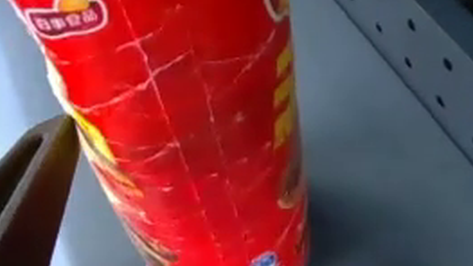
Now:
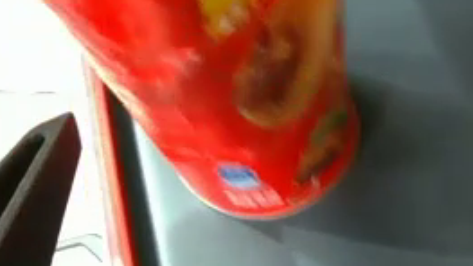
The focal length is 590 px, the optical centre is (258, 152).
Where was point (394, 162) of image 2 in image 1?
out of view
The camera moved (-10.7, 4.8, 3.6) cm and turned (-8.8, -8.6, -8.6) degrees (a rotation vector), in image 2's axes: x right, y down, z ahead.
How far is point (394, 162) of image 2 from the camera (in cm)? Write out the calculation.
In image 1: out of view, so can't triangulate
Estimated depth ≈ 20.1 cm
